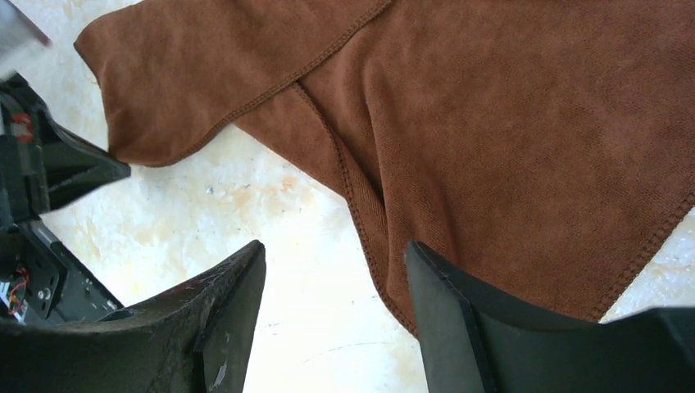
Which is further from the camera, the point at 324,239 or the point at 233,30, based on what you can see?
the point at 233,30

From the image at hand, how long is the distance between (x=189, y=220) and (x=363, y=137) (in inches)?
7.32

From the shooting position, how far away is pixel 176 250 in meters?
0.336

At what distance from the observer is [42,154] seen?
24.7 centimetres

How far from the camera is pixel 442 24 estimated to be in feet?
0.763

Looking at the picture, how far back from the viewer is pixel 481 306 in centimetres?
7.9

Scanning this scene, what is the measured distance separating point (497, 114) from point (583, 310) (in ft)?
0.409

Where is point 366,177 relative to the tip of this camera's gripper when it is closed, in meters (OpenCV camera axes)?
(0.018, -0.036, 0.107)

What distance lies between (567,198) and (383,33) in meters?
0.161

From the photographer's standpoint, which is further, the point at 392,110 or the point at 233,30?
the point at 233,30

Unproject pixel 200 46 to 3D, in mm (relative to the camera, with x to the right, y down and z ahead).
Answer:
(-135, -139, 321)

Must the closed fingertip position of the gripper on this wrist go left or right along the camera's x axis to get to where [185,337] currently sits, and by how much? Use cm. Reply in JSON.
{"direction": "left", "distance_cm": 2.9}

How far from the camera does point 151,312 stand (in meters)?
0.075

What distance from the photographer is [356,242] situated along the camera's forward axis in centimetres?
25.8

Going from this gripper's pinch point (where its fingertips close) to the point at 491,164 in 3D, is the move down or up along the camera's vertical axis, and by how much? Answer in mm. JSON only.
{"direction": "up", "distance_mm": 42}

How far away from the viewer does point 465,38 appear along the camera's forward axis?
0.226 meters

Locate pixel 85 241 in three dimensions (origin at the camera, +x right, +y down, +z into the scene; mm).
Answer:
(-298, 49, 398)

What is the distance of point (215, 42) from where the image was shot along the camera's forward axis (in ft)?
1.025

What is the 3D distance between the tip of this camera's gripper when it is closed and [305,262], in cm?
13.4

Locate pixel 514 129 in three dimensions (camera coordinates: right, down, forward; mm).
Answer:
(101, -42, 214)

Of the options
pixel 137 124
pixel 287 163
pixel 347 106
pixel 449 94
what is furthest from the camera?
pixel 137 124

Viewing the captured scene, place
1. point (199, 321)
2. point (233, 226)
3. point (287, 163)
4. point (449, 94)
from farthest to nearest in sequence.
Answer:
point (233, 226) > point (287, 163) > point (449, 94) > point (199, 321)

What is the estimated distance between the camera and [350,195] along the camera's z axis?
0.841 feet

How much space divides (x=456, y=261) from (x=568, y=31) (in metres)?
0.151

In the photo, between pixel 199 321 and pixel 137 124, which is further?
pixel 137 124

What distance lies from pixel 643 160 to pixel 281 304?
257 mm

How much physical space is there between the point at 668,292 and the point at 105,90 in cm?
49.5
